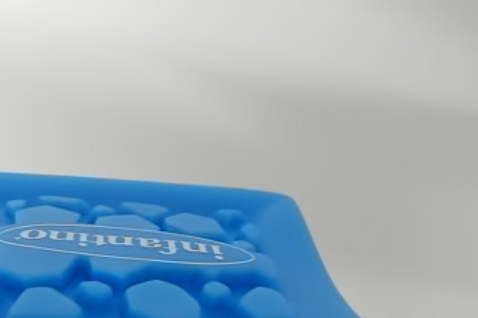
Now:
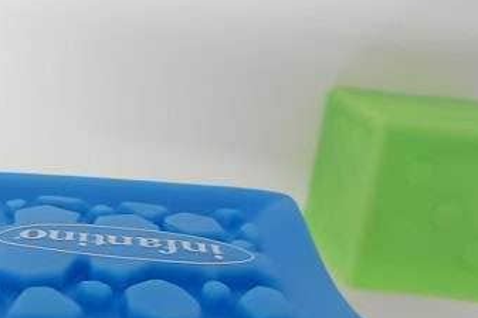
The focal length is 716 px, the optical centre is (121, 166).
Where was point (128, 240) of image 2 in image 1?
moved
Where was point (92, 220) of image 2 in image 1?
moved
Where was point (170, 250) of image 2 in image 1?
moved
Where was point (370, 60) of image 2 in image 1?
out of view
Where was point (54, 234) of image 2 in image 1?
moved
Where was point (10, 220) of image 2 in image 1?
moved
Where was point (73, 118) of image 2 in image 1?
out of view
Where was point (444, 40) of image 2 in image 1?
out of view
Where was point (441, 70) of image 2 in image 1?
out of view
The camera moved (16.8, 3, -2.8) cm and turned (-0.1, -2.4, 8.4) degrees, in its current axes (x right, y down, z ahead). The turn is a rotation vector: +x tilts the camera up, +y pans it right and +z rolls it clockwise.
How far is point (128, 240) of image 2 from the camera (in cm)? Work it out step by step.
Match in image 1: it moved, so can't triangulate
Estimated depth ≈ 9.3 cm
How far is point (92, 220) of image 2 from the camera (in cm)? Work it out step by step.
Match in image 1: it moved, so can't triangulate
Estimated depth ≈ 10.0 cm
